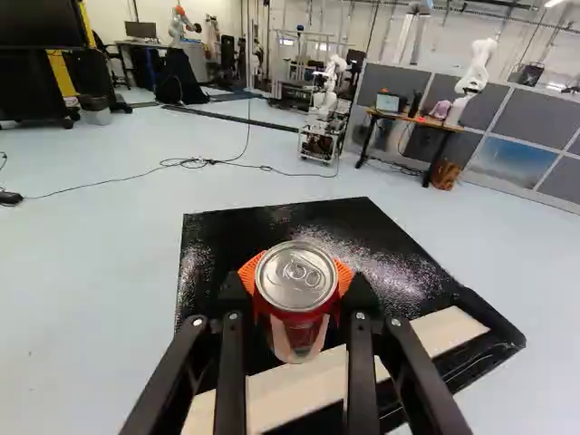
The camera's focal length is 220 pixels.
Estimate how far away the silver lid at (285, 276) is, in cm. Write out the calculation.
True span ~ 6.0 cm
Edges: (255, 276), (337, 276)
Span in the image = 337 - 255 = 82 px
Depth = focal length * true span / span in the image = 220 * 6.0 / 82 = 16.1 cm
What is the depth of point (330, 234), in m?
0.474
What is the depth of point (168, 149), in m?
2.744
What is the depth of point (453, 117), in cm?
246.7
